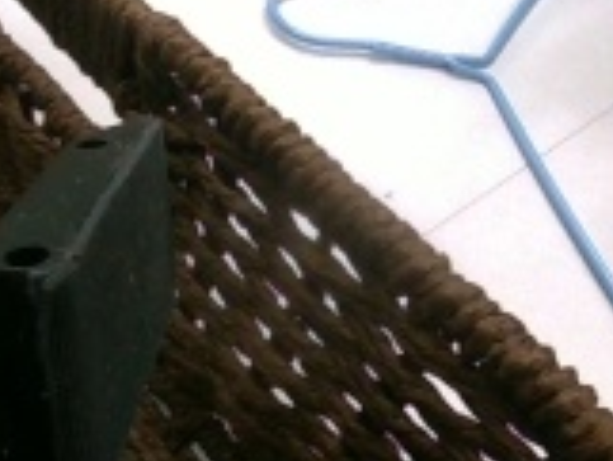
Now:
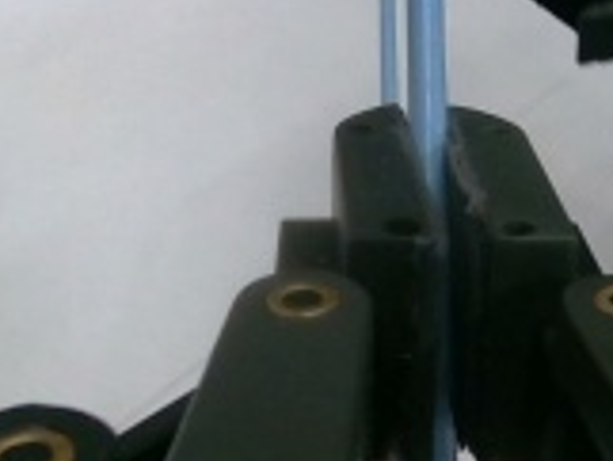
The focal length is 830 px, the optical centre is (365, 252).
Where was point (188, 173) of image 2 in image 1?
[492, 25]
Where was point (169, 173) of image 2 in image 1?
[476, 24]
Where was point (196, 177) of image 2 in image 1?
[499, 28]
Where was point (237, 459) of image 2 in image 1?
on the gripper
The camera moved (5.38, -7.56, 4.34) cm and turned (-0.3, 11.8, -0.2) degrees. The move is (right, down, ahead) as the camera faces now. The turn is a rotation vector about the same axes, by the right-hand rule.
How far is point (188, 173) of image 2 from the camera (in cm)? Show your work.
Same point in image 1: (492, 25)
Lens distortion: small
With the camera's turn undone = (492, 25) rotated by (0.3, -11.8, 0.2) degrees = (321, 23)
Shift in y = 23 - 173 = -150 px
Pixels from centre = 23 - 252 = -229 px
Depth = (focal length · move down - pixels from centre · move ahead) / shift = (830 · (-7.56) - (-229) · 4.34) / (-150) = (-6274.8 - (-993.86)) / (-150) = -5280.94 / (-150) = 35.2 cm
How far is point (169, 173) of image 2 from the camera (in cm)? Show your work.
Same point in image 1: (476, 24)
Lens distortion: small
With the camera's turn undone = (476, 24) rotated by (0.3, -11.8, 0.2) degrees = (305, 21)
Shift in y = 21 - 173 = -152 px
Pixels from centre = 21 - 252 = -231 px
Depth = (focal length · move down - pixels from centre · move ahead) / shift = (830 · (-7.56) - (-231) · 4.34) / (-152) = (-6274.8 - (-1002.54)) / (-152) = -5272.26 / (-152) = 34.7 cm
